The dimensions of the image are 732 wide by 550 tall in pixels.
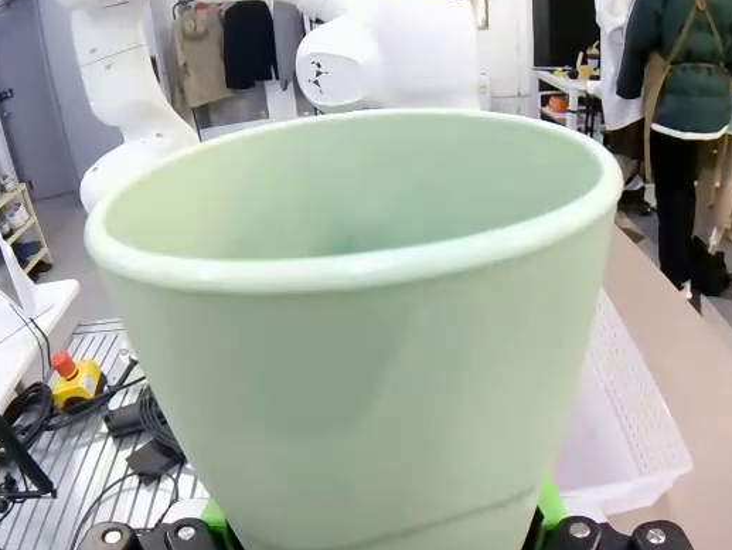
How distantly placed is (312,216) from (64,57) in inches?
162.73

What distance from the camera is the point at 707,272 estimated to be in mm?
1935

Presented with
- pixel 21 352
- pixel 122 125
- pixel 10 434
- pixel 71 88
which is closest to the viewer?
pixel 10 434

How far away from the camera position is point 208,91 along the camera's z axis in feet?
11.514

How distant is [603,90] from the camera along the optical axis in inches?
80.21

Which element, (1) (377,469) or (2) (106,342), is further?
(2) (106,342)

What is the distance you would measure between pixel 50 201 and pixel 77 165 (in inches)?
28.42

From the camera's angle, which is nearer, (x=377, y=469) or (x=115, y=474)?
(x=377, y=469)

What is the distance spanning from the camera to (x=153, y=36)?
3198mm

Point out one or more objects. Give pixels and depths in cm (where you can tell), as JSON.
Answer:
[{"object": "basket", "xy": [633, 421], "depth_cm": 46.0}, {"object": "green cup", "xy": [364, 339]}]

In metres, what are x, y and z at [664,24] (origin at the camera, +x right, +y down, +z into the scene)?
(0.993, -0.859, 1.391)

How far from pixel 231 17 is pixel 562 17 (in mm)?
2522

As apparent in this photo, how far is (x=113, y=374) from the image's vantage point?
2.695 feet

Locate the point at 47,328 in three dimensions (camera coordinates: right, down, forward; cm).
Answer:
(-64.7, 9.9, 90.6)

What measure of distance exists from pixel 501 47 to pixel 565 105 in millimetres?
1148

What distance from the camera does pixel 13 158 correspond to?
12.085 ft

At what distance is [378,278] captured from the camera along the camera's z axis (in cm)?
4.9

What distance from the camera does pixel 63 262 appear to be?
2939 millimetres
